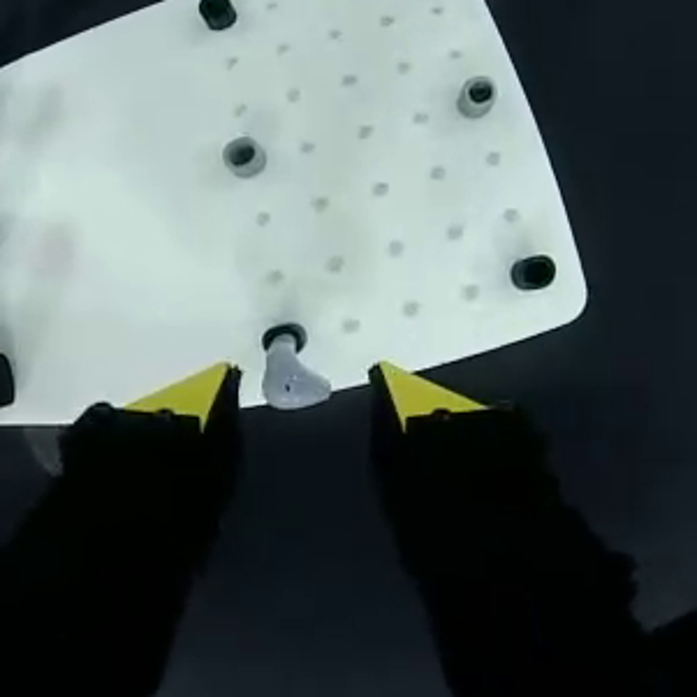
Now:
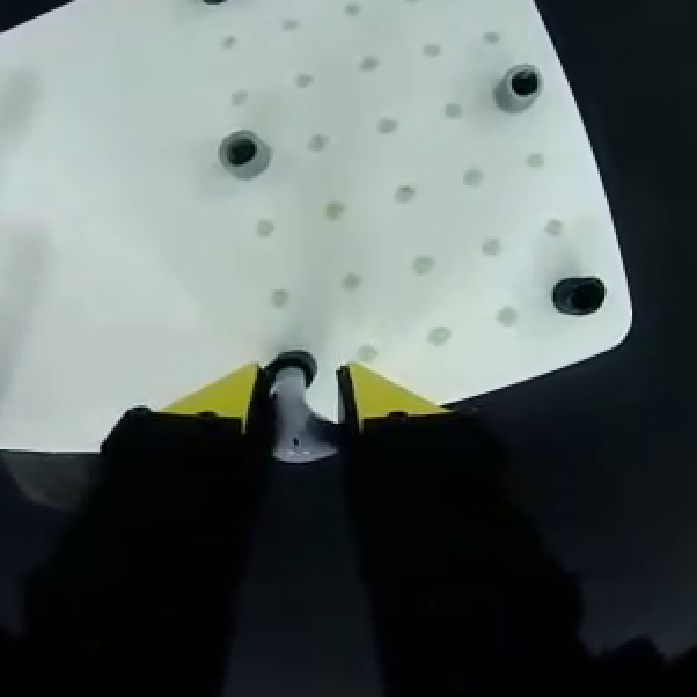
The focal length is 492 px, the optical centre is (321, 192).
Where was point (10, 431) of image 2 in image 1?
[34, 405]
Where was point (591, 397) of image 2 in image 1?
[553, 367]
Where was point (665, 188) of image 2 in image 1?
[617, 181]
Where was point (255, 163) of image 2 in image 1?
[254, 164]
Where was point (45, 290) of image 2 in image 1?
[71, 277]
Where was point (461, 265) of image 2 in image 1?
[429, 248]
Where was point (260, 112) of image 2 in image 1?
[257, 122]
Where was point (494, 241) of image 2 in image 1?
[457, 228]
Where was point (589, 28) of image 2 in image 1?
[546, 43]
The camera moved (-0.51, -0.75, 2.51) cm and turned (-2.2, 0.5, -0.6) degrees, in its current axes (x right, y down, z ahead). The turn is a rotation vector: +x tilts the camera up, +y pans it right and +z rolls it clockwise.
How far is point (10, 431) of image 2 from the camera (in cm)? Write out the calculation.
Same point in image 1: (34, 405)
Lens distortion: too large to triangulate
Depth by eye ≈ 13.1 cm
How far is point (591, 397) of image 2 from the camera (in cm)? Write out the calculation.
Same point in image 1: (553, 367)
Lens distortion: too large to triangulate
Depth by eye ≈ 12.2 cm
